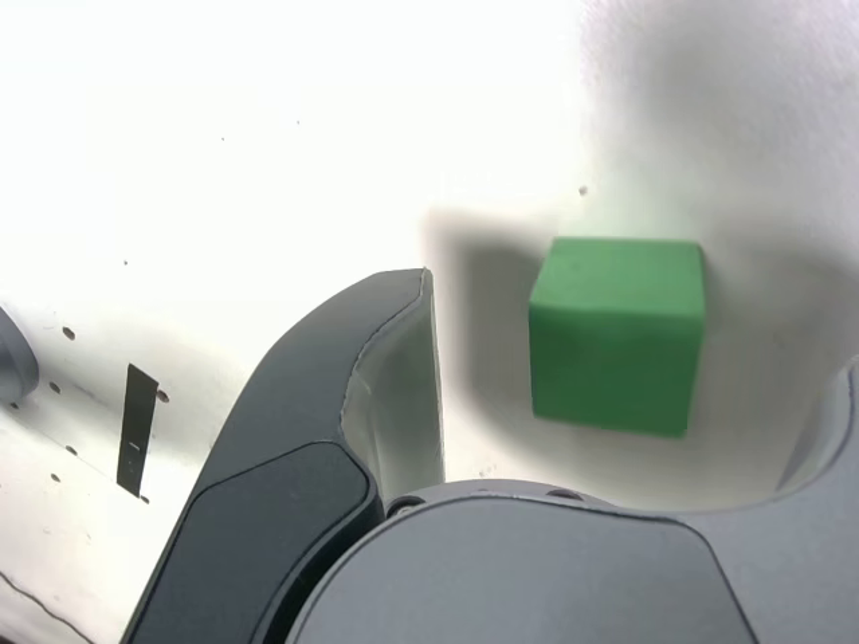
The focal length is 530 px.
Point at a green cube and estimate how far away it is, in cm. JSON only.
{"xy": [615, 309], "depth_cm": 12.4}
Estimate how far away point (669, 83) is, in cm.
12.9
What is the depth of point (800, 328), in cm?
14.9
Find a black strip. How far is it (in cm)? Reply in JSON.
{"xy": [141, 389], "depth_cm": 29.8}
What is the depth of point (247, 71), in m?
0.169
